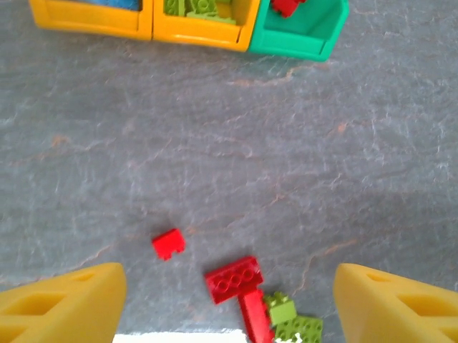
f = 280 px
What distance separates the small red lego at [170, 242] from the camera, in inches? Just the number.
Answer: 11.8
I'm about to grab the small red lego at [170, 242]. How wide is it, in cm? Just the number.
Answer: 2.1
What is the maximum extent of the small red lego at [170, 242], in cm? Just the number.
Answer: 3.1
